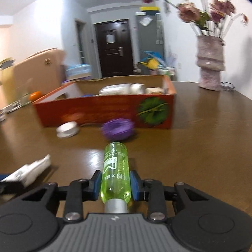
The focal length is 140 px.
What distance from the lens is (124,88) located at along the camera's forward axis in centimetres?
41.2

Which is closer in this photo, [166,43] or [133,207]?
[133,207]

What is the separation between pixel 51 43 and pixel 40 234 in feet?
10.47

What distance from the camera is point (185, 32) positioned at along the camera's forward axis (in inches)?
50.05

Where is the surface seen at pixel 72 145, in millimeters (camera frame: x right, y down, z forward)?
(-99, 35, 251)

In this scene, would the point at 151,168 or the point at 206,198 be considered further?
the point at 151,168

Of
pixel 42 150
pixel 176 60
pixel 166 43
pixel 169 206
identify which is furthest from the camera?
pixel 166 43

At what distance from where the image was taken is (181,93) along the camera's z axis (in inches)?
19.27

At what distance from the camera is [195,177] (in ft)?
0.54

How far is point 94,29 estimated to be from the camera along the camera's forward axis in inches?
155.10

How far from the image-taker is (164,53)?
2.66 meters

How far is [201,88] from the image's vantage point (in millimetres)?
557

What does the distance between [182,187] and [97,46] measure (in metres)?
5.04

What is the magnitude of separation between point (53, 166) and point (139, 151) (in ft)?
0.46

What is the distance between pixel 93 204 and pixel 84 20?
4.62 metres

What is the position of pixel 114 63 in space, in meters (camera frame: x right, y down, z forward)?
(-0.340, -2.084, 4.485)

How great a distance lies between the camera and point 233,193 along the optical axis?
0.13m

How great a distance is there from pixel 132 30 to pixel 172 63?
108.60 inches

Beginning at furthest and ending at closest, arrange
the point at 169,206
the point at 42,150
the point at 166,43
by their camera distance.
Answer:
1. the point at 166,43
2. the point at 42,150
3. the point at 169,206

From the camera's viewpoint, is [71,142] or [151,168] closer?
[151,168]

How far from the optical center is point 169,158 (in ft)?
0.66

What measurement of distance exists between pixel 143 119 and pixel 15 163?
0.862 ft

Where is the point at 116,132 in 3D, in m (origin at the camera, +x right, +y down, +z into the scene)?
(-0.015, 0.010, 0.240)
